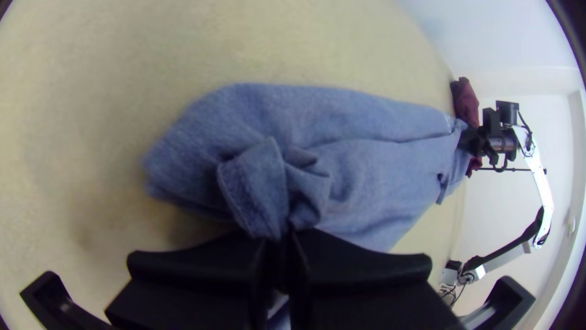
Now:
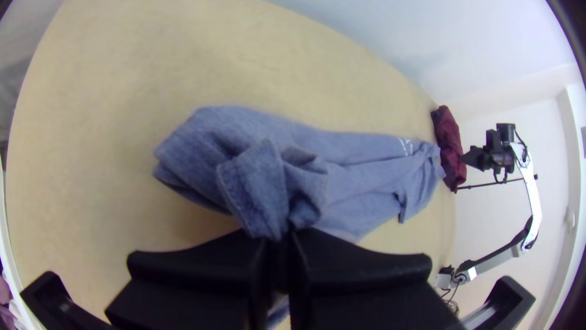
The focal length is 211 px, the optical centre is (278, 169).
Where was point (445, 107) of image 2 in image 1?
[465, 80]
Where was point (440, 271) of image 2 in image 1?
[447, 265]
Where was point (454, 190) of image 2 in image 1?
[468, 175]
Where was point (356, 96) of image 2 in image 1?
[375, 42]
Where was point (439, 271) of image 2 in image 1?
[446, 265]
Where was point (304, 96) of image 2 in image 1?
[288, 25]
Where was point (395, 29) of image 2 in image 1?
out of view
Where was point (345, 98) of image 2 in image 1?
[359, 41]
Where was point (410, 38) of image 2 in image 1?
out of view
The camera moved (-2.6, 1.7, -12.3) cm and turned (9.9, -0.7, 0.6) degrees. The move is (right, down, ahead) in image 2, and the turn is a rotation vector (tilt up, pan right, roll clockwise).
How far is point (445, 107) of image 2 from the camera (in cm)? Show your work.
Same point in image 1: (465, 80)
Lens distortion: too large to triangulate
Depth by eye ≈ 56.5 cm
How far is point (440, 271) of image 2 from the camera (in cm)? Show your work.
Same point in image 1: (447, 265)
Lens distortion: too large to triangulate
Depth by eye ≈ 51.1 cm
